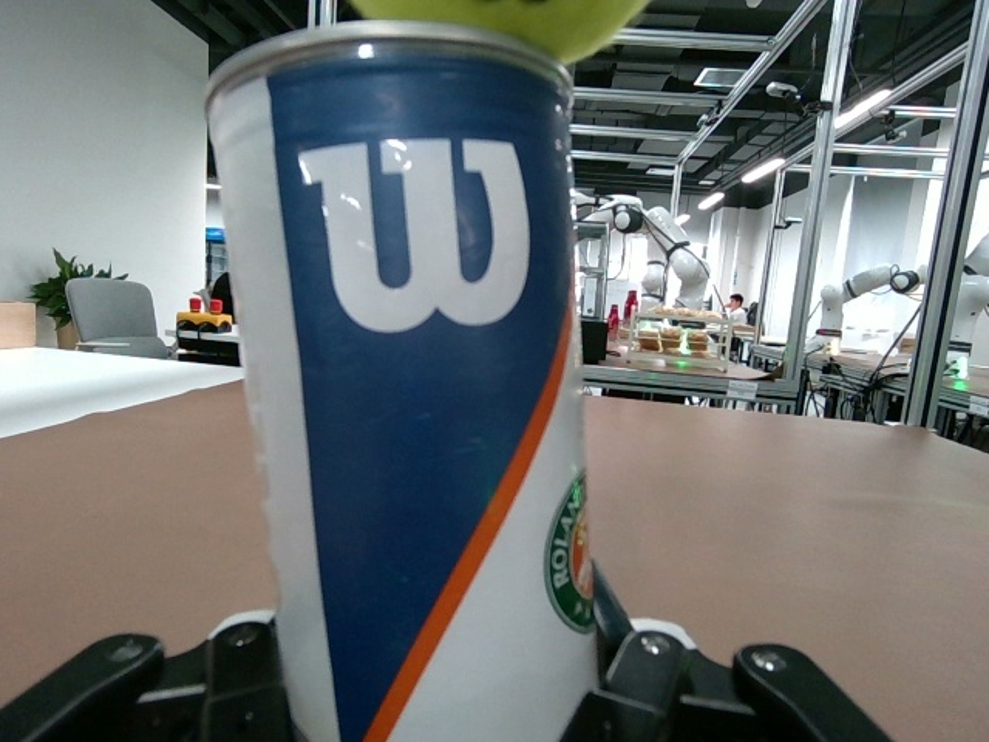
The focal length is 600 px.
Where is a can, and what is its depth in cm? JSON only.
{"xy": [393, 155], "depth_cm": 8.9}
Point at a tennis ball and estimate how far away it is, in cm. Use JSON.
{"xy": [567, 30], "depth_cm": 9.6}
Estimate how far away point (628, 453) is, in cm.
72.1
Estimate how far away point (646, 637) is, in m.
0.12
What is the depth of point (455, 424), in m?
0.10
